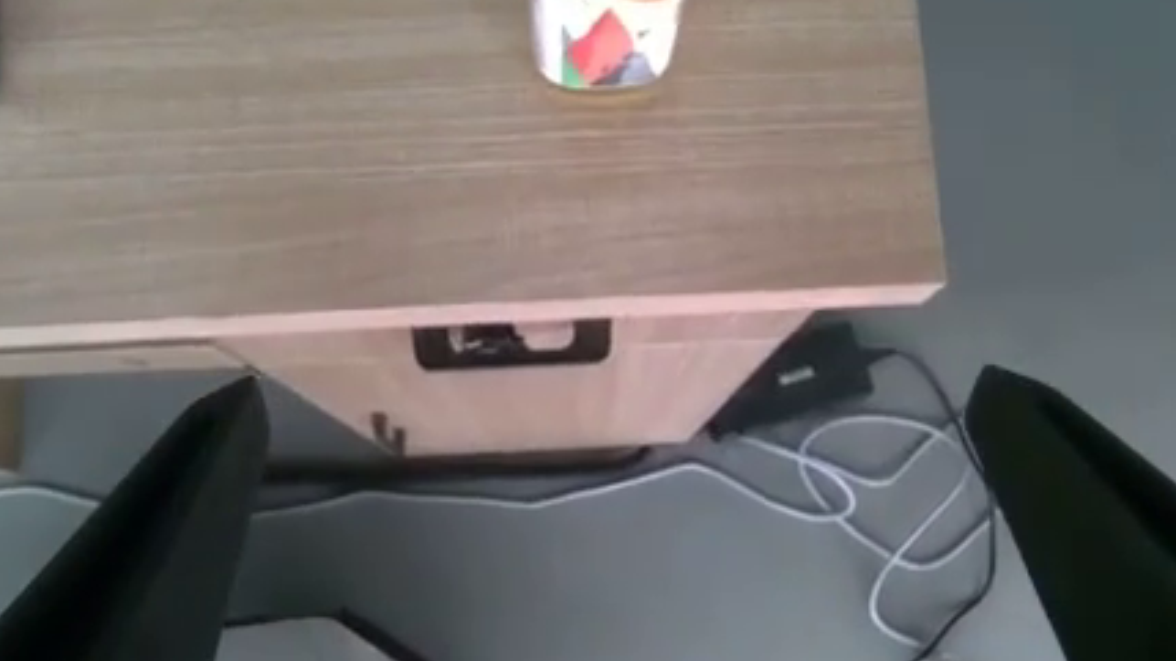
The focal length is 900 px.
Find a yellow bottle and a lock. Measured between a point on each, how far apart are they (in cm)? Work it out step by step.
Yellow bottle: at (615, 15), depth ≈ 33.4 cm
Lock: at (478, 344), depth ≈ 45.8 cm
Difference in the image plane ≈ 12.3 cm
Depth difference = 45.8 − 33.4 = 12.4 cm
Distance = √(difference in the image plane² + depth difference²) = √(12.3² + 12.4²) = 17.5 cm
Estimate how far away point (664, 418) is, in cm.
81.7
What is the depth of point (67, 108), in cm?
40.2
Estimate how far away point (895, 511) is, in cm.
108.2
